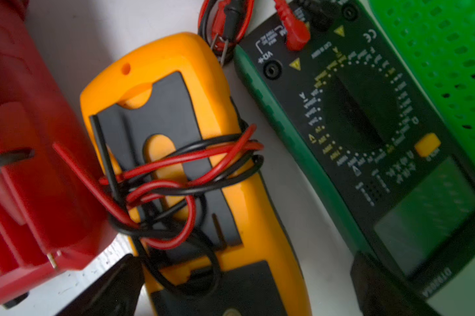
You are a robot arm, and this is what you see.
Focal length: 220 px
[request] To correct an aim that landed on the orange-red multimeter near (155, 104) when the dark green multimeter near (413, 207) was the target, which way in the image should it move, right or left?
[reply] right
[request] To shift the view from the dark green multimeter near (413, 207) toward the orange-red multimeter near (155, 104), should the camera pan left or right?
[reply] left
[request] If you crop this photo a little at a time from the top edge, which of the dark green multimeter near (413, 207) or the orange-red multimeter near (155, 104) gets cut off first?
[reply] the orange-red multimeter
